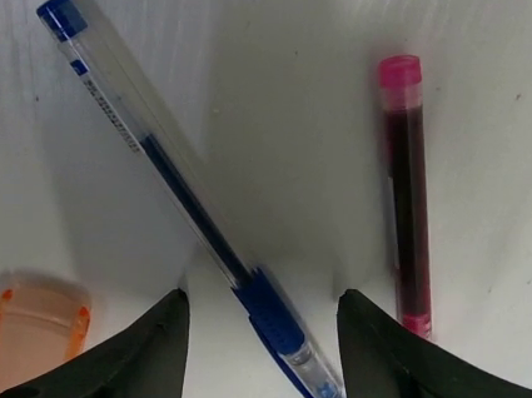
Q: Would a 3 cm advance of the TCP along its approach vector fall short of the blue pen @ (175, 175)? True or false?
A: False
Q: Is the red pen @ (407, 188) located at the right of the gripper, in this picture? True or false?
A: True
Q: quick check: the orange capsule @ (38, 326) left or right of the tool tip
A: Left
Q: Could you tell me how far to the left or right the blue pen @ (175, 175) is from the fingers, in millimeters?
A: Left: 22 mm
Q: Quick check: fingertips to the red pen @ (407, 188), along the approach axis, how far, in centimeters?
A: About 1.3 cm
